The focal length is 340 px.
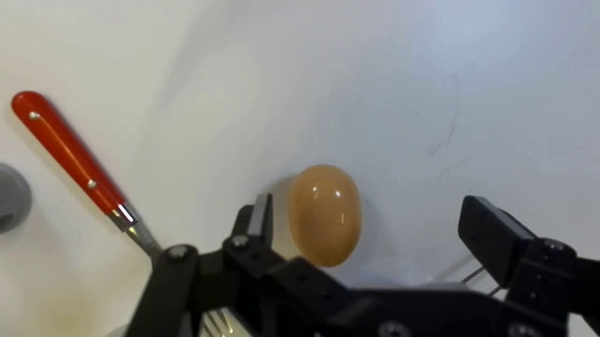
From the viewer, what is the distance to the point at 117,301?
0.23 meters

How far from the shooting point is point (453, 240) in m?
0.24

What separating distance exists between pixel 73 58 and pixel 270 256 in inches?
7.41

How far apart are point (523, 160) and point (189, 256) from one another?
0.762 feet

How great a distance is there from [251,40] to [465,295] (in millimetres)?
183

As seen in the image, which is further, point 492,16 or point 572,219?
point 572,219

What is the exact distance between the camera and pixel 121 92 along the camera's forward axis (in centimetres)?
21.3

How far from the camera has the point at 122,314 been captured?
231mm

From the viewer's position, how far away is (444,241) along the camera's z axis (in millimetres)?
241

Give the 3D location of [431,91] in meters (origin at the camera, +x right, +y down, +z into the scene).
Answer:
(0.086, -0.052, 0.227)

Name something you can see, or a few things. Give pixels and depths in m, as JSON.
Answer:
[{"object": "egg", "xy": [324, 215], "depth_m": 0.183}]

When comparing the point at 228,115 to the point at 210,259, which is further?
the point at 228,115

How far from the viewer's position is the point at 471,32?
22.4cm

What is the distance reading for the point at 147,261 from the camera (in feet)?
0.75

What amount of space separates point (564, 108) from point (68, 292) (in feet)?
1.16

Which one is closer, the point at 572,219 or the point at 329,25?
the point at 329,25

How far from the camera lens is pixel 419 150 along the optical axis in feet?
0.76

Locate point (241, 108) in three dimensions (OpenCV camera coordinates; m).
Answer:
(-0.038, -0.040, 0.219)
